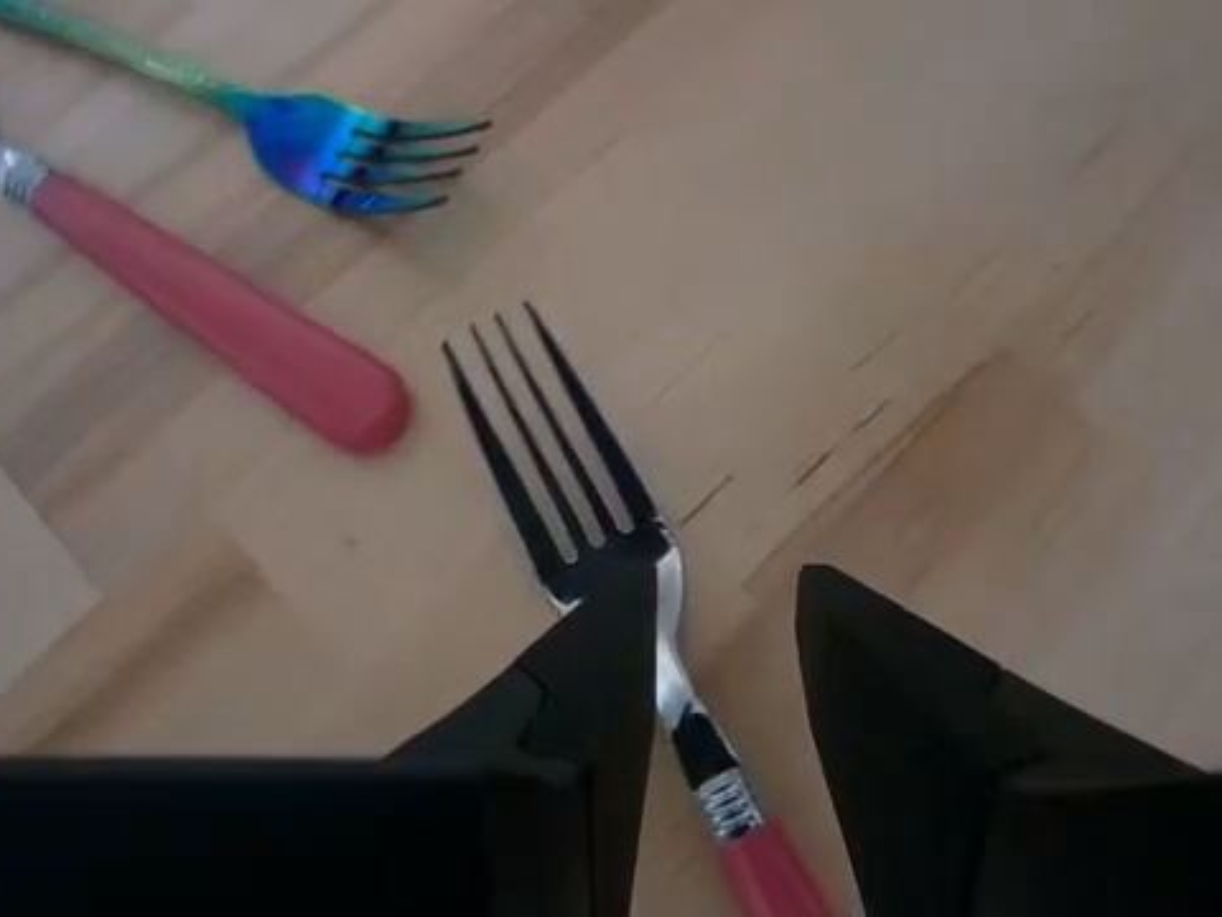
Prompt: How do the red-handled fork at (770,877) and the red handle at (339,390) compare, which is closer to the camera?
Response: the red-handled fork

Prompt: Would the red handle at (339,390) go between two walls 4 cm apart?
Response: yes

